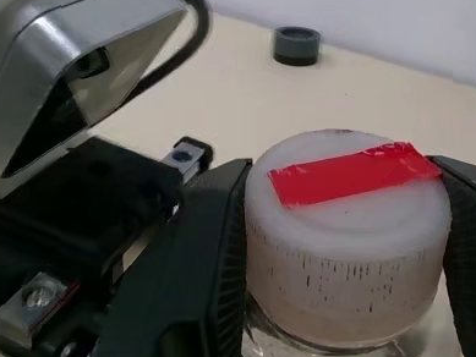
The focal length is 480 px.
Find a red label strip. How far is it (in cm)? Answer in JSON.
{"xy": [392, 164], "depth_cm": 9.3}
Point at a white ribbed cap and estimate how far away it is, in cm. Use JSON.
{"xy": [343, 272], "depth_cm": 7.9}
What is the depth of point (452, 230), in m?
0.086
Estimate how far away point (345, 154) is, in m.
0.096
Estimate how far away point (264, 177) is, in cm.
9.1
